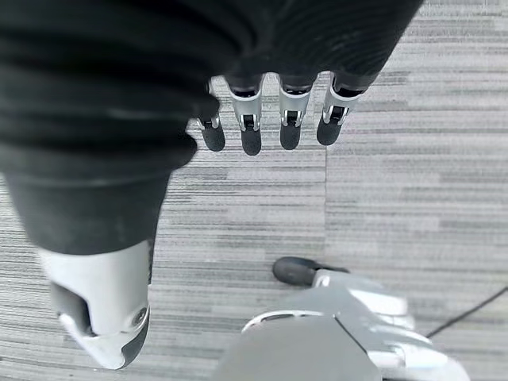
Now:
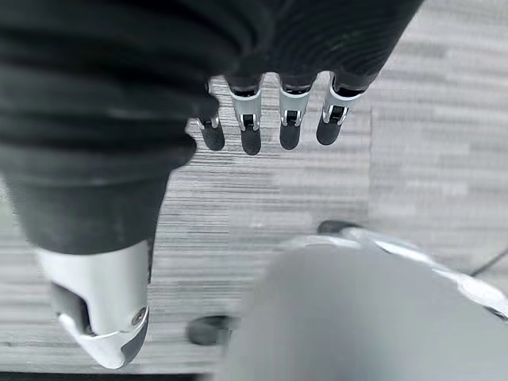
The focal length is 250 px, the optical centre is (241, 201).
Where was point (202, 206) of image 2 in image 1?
[161, 242]
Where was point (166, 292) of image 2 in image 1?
hidden
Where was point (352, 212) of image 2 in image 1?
[308, 248]
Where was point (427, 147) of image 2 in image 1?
[388, 179]
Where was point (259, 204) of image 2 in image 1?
[214, 240]
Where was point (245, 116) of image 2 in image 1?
on the gripper
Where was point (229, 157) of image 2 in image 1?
[186, 194]
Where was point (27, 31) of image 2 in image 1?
on the gripper
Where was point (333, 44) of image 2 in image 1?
on the gripper
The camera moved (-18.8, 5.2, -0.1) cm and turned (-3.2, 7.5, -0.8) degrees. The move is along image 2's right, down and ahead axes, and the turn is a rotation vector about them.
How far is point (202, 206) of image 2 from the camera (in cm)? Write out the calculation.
Match in image 1: (161, 242)
Lens distortion: small
Without the rotation = (161, 242) rotated by (3.2, -7.5, 0.8) degrees = (123, 228)
Disparity in x = 123 - 202 = -79 px
Pixels from centre = 123 - 241 = -118 px
Depth = (focal length * move right - pixels from centre * move ahead) / disparity = (250 * (-18.8) - (-118) * (-0.1)) / (-79) = (-4700 - 11.8) / (-79) = -4711.8 / (-79) = 59.6 cm
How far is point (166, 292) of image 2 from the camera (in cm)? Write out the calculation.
Match in image 1: hidden, so can't triangulate
Estimated depth: about 59.5 cm
